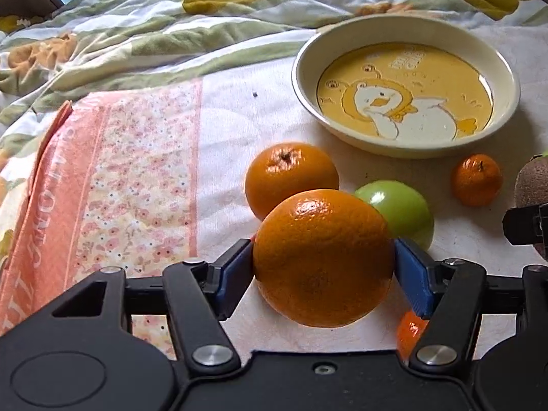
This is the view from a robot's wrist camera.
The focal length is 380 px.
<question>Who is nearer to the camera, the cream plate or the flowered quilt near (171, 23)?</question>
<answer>The cream plate</answer>
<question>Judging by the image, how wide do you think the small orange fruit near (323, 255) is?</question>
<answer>About 51 millimetres</answer>
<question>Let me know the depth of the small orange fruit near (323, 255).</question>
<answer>About 126 millimetres</answer>
